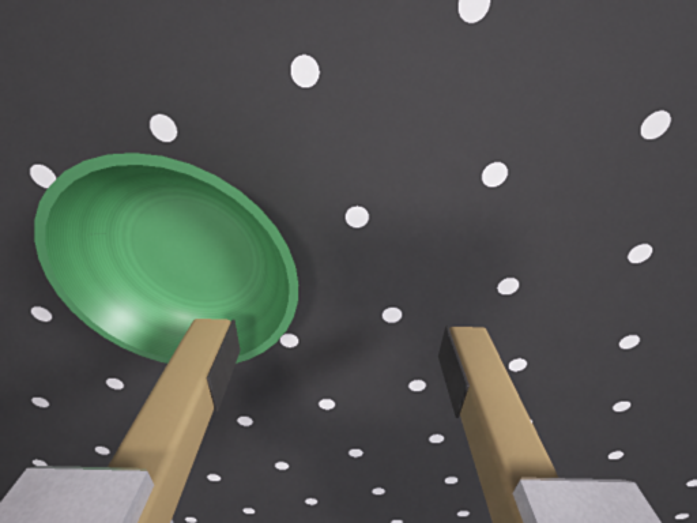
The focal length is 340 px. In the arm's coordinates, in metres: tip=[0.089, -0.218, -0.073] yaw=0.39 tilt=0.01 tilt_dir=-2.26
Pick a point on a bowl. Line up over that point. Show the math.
Bowl: pixel (164, 254)
Where the gripper would land: (342, 294)
Offset right in the image ≈ -0.066 m
Offset up in the image ≈ 0.018 m
Image right, in the arm's axes = (cos(yaw), sin(yaw)) = (cos(0.39), sin(0.39)) = (0.925, 0.380)
Image up, in the arm's axes = (-sin(yaw), cos(yaw)) = (-0.380, 0.925)
Move = offset right · image right + offset up · image up = -0.066 · (0.925, 0.380) + 0.018 · (-0.380, 0.925) = (-0.068, -0.008) m
Target = tip + move = (0.089, -0.218) + (-0.068, -0.008) = (0.021, -0.226) m
Length of the move = √((-0.068)² + (-0.008)²) = 0.068 m
Lined up before moving (within 0.02 m)? 0.068 ≥ 0.02, so no
